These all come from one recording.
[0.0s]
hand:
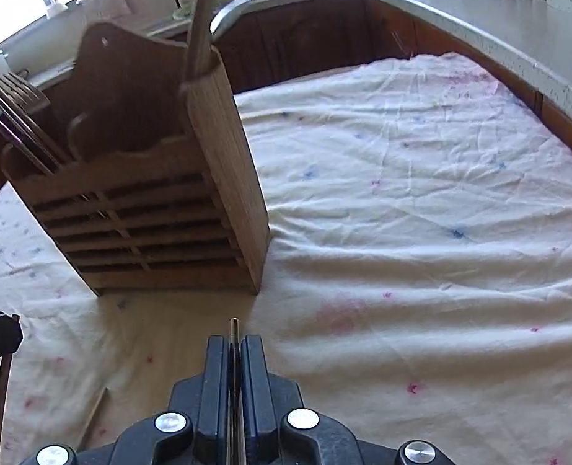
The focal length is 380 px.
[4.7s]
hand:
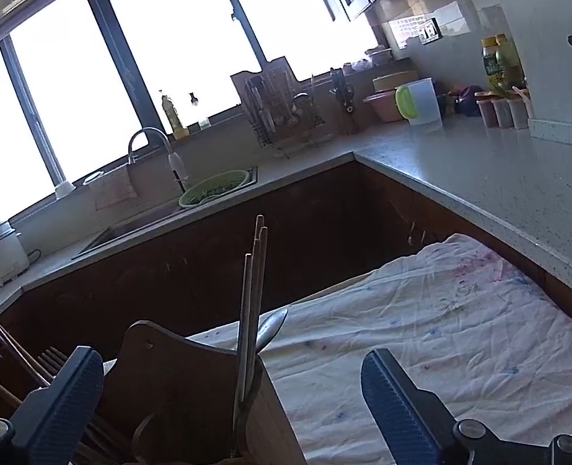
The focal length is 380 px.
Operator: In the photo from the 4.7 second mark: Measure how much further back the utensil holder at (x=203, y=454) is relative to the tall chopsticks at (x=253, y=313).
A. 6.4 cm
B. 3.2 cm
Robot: B. 3.2 cm
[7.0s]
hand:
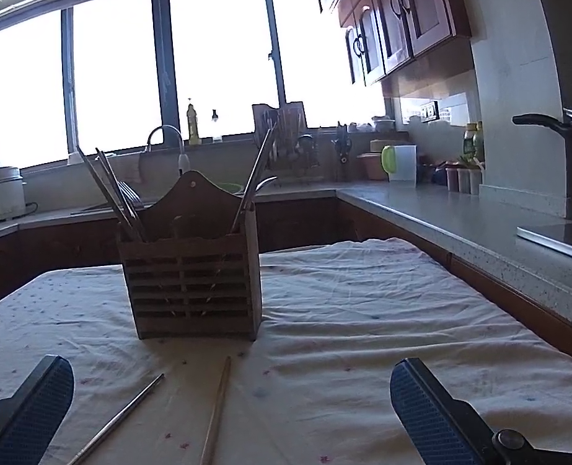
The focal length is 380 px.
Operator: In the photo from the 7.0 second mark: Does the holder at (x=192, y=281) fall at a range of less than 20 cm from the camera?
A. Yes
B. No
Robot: B. No
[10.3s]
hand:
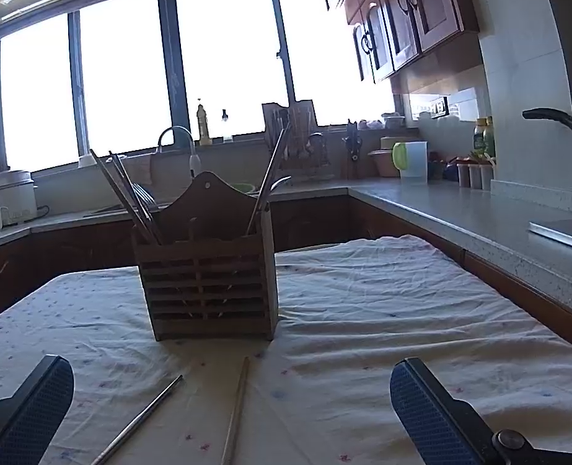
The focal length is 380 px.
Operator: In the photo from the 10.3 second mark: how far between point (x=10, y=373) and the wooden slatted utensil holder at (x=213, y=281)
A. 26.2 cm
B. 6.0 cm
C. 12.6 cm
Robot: A. 26.2 cm
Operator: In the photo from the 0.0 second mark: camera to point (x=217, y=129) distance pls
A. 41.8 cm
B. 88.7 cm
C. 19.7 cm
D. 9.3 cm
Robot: C. 19.7 cm
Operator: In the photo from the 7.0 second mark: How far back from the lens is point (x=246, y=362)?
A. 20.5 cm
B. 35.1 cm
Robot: B. 35.1 cm
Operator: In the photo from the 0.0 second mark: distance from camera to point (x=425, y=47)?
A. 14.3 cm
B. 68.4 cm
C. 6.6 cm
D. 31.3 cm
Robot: B. 68.4 cm
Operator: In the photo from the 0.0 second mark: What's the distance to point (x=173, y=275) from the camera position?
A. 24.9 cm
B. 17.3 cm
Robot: A. 24.9 cm
